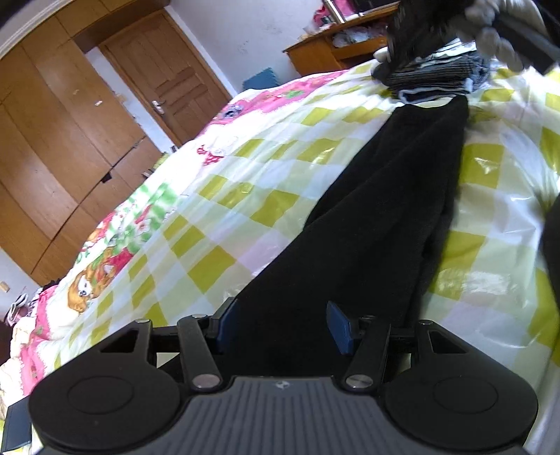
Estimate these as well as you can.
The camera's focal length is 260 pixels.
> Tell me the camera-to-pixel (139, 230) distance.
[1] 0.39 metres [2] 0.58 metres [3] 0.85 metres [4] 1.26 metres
[2]
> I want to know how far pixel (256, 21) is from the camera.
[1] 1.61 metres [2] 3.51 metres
[1]
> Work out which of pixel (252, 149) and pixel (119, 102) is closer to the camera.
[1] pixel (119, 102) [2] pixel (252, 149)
[2]
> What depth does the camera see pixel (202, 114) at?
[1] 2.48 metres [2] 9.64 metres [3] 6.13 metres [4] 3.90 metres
[1]
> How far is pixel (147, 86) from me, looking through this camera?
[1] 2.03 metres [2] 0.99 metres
[1]
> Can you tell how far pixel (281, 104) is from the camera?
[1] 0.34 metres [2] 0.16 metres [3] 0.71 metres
[3]
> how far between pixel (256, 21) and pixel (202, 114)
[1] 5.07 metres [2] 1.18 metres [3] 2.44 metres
[2]
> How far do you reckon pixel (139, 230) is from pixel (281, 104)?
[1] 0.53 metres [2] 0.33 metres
[1]
